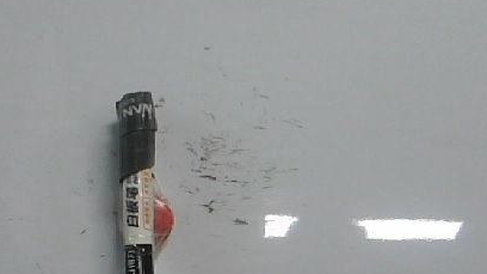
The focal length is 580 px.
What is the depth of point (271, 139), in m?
0.331
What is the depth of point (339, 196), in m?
0.330
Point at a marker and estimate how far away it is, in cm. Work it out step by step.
Pixel: (136, 105)
Edges: (121, 227), (153, 226)
Span in the image = sqrt((153 - 121)**2 + (227 - 226)**2) = 32 px
True span ~ 1.6 cm
Depth = focal length * true span / span in the image = 580 * 1.6 / 32 = 29.0 cm
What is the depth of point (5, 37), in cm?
33.5
